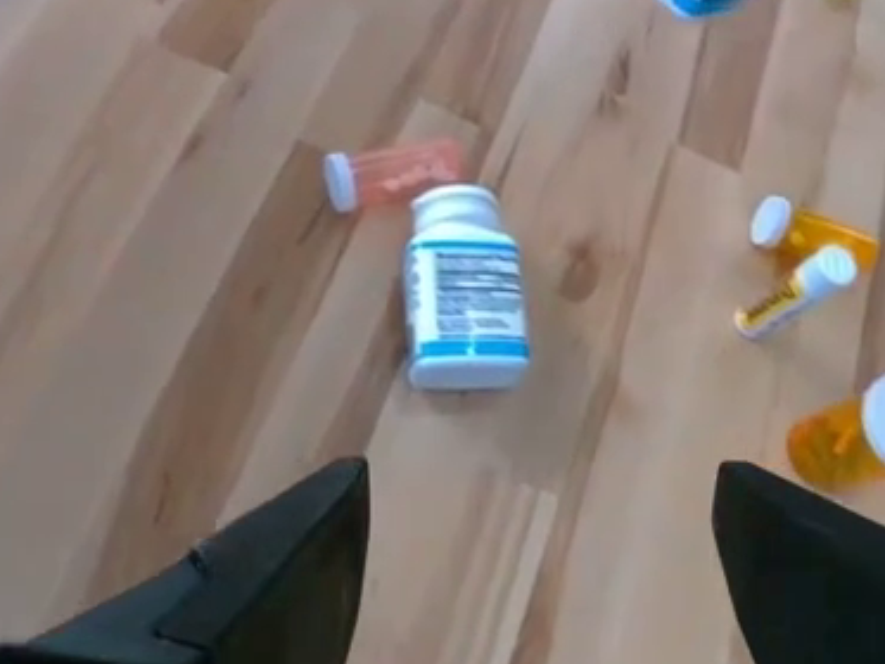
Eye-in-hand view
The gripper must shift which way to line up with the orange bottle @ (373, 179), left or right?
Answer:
I'm going with left.
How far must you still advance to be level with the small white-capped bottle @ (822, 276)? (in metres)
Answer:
Approximately 0.226 m.
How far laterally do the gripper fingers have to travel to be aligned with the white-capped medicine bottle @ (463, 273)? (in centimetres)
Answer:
2.1 cm left, roughly.
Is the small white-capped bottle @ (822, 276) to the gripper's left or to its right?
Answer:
Right, I think.
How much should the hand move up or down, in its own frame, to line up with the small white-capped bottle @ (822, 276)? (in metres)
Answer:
Move 0.021 m down.
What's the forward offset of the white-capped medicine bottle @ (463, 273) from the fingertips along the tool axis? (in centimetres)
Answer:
About 22.0 cm, forward only.
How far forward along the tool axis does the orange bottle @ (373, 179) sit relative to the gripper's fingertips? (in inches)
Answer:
Around 10.8 in to go.
